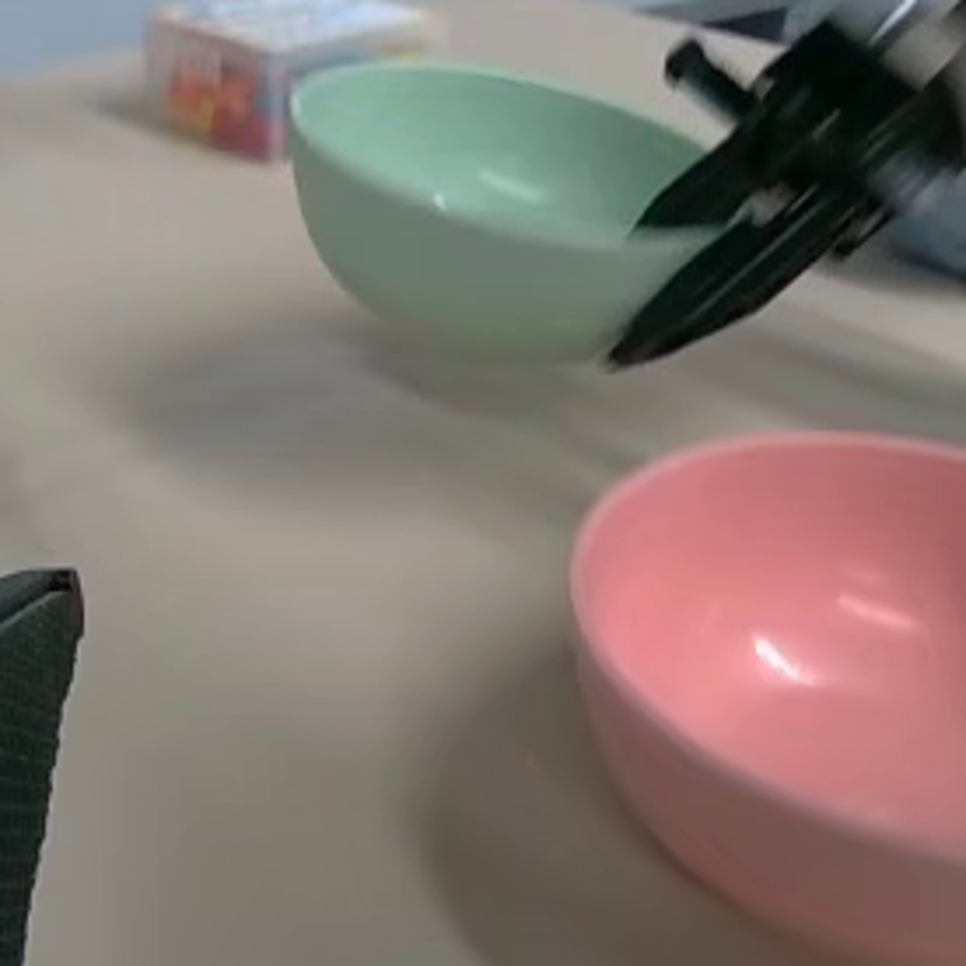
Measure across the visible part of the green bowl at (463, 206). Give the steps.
Real size ~ 10.9 cm
Edges: (296, 165), (680, 261)
Apparent size = sqrt((680 - 296)**2 + (261 - 165)**2) = 396 px
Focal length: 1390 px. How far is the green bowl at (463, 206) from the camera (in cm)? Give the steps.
Depth = focal length * real size / apparent size = 1390 * 10.9 / 396 = 38.3 cm
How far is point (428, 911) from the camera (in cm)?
26.7
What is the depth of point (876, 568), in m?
0.335
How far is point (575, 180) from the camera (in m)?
0.453
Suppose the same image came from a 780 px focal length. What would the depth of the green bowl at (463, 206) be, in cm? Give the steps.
Depth = focal length * real size / apparent size = 780 * 10.9 / 396 = 21.5 cm
